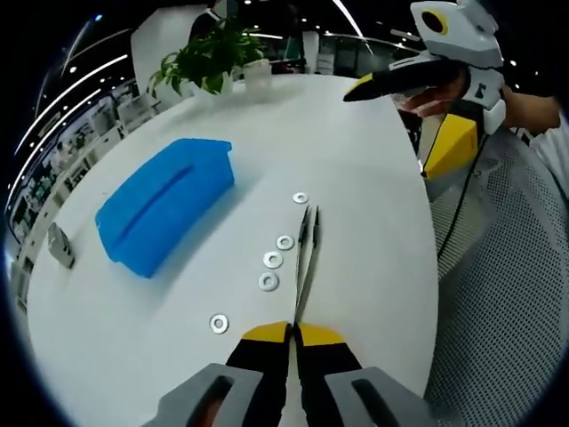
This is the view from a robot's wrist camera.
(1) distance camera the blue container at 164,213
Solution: It's 14.1 cm away.
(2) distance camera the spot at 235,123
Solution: It's 35.9 cm away.
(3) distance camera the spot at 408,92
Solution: It's 13.0 cm away.
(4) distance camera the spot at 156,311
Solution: It's 12.4 cm away.
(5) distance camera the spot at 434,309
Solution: It's 11.8 cm away.
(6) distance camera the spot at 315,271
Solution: It's 14.8 cm away.
